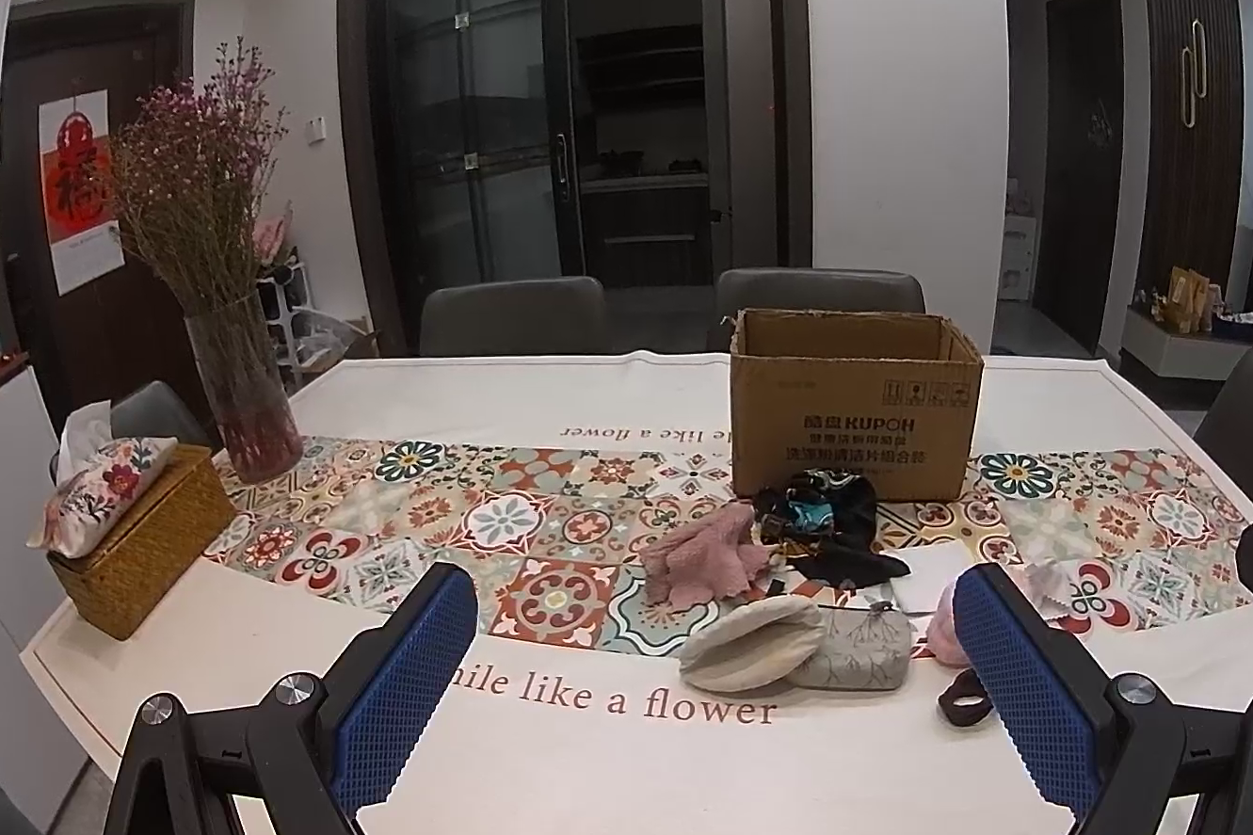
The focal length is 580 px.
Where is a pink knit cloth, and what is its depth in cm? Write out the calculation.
Position in the image: (703, 564)
Edge pixels: (646, 593), (753, 540)
Apparent size = √((753 − 646)² + (593 − 540)²) = 119 px
True size ≈ 10.0 cm
Depth = focal length × true size / apparent size = 580 × 10.0 / 119 = 48.7 cm
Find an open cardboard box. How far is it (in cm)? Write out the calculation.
Position in the image: (859, 404)
Edge pixels: (729, 395), (978, 403)
Apparent size = √((978 − 729)² + (403 − 395)²) = 249 px
True size ≈ 22.9 cm
Depth = focal length × true size / apparent size = 580 × 22.9 / 249 = 53.3 cm
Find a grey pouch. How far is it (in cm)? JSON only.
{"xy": [854, 653], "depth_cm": 36.3}
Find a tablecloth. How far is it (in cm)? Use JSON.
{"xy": [628, 799], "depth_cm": 29.4}
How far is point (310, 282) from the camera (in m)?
1.807
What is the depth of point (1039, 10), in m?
2.716
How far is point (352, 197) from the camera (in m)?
1.659
